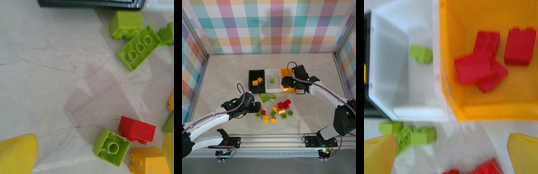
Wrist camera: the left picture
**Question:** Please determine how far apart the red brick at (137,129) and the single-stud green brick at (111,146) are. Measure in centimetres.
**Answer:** ~3.6 centimeters

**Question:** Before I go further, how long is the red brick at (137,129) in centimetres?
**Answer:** Probably 4.3 centimeters.

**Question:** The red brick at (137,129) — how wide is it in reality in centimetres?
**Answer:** 2.4 centimeters

